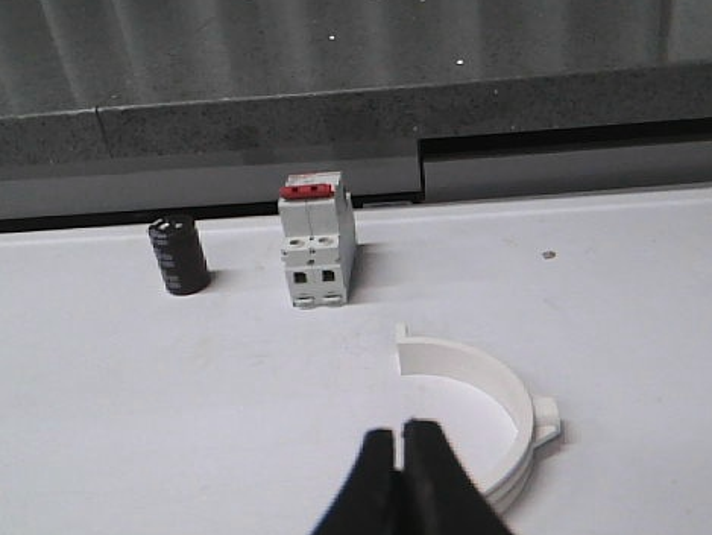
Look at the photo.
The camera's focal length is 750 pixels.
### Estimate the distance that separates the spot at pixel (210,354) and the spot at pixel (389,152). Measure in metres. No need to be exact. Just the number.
0.21

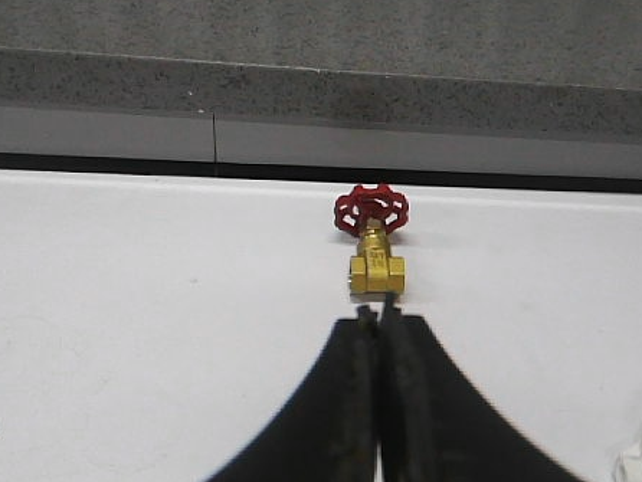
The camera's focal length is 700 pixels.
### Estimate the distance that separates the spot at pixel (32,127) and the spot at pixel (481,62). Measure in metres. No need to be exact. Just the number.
0.34

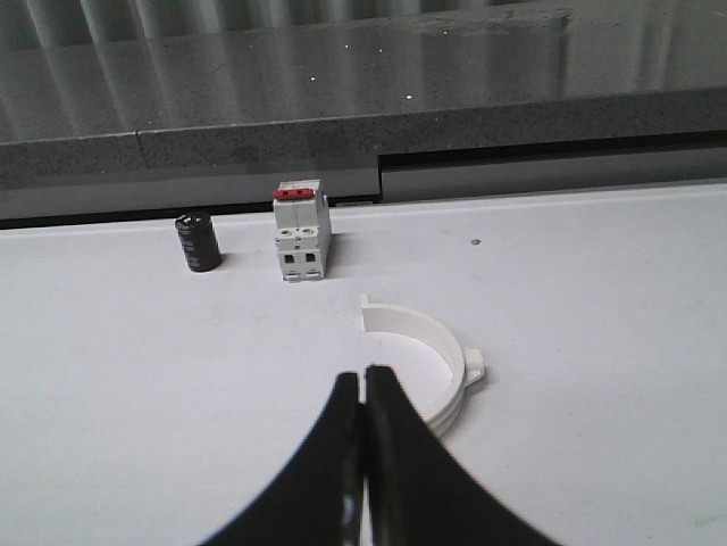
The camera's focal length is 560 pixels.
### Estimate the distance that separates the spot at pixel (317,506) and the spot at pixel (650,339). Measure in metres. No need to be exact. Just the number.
0.36

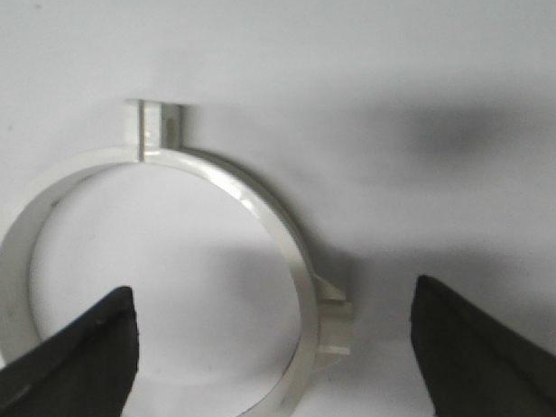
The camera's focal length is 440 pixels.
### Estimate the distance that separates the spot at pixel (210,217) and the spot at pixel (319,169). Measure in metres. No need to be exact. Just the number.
0.04

